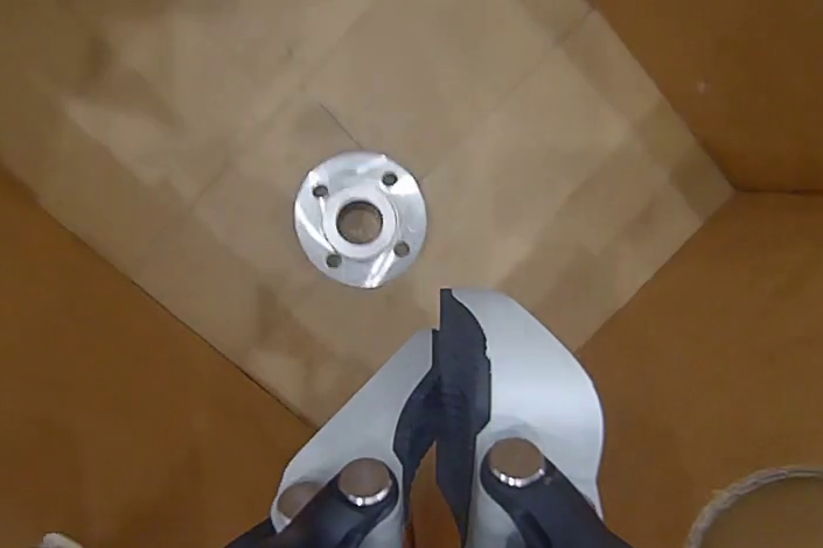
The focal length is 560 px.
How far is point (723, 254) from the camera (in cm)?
23.5
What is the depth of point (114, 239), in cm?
23.6
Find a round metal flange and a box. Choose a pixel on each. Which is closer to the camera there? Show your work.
Round metal flange: at (361, 211), depth: about 24.3 cm
Box: at (813, 91), depth: about 17.1 cm
Depths: 17.1 < 24.3
Closer: box
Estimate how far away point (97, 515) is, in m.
0.139
